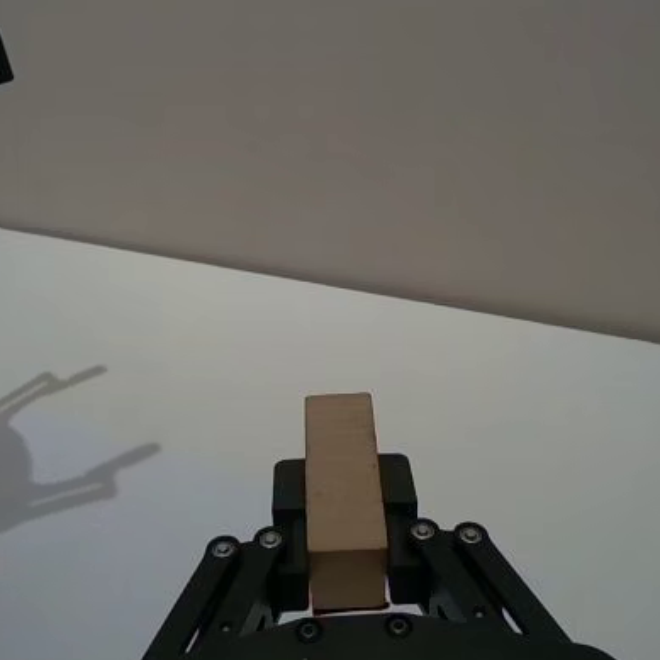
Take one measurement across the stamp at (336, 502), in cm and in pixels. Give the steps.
True size: about 1.8 cm
Opposite edges: (304, 505), (384, 500)
Apparent size = sqrt((384 - 304)^2 + (505 - 500)^2) = 80 px
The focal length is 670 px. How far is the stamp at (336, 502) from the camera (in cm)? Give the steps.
Depth = focal length * true size / apparent size = 670 * 1.8 / 80 = 15.1 cm
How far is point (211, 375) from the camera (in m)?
0.40
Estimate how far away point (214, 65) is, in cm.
44.8
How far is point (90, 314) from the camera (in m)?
0.47
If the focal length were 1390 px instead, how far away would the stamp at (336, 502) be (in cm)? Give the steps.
Depth = focal length * true size / apparent size = 1390 * 1.8 / 80 = 31.3 cm
